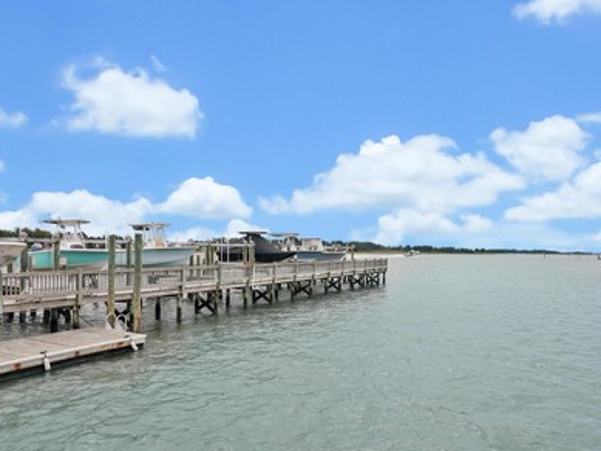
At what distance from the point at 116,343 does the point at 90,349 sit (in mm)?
1104

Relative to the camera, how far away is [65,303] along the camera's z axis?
68.0ft

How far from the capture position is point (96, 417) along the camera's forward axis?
38.5 ft

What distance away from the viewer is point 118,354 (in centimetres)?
1825

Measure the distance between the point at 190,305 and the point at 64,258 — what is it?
1086cm

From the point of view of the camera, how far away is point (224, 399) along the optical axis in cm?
1322

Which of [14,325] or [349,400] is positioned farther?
[14,325]

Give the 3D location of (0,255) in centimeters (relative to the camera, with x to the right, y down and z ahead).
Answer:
(-1332, 142, 2445)

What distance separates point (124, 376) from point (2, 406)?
3.62 metres

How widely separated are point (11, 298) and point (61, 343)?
3.42m

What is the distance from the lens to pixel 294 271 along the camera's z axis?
37.5 meters

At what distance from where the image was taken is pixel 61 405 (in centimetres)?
1255

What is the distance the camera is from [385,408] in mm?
12594

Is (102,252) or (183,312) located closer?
(183,312)

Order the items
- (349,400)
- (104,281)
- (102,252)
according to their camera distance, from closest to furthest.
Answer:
(349,400)
(104,281)
(102,252)

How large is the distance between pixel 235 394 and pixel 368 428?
4007 millimetres

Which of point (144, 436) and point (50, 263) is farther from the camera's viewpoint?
point (50, 263)

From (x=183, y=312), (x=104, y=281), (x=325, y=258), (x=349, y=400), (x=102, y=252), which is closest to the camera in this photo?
(x=349, y=400)

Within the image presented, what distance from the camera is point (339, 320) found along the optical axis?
28.0 meters

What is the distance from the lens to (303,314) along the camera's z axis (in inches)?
1188

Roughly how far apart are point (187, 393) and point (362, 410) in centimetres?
463

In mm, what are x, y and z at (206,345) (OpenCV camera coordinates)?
(-3633, 4674, 20543)

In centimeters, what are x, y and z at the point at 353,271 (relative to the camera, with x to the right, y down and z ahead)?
(477, 418, 4757)
